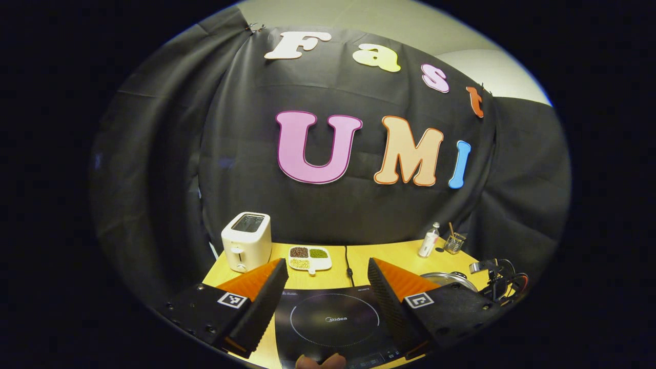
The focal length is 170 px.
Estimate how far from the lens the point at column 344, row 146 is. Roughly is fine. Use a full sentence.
The z-distance from the camera to the point at column 344, row 146 is 571mm.
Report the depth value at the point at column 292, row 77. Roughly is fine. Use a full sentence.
The point at column 292, row 77 appears at a camera distance of 502mm.
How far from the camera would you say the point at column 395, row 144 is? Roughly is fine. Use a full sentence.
The distance from the camera to the point at column 395, row 144 is 568mm.
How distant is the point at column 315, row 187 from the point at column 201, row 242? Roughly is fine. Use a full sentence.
The vector from the point at column 201, row 242 to the point at column 315, row 187 has a length of 586mm.
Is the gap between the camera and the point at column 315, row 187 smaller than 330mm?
No
